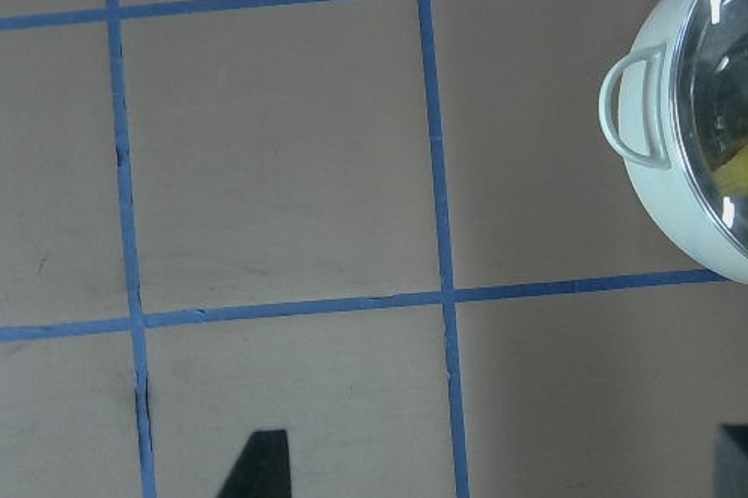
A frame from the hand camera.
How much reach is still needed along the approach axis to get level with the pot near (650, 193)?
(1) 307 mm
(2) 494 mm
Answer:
(1)
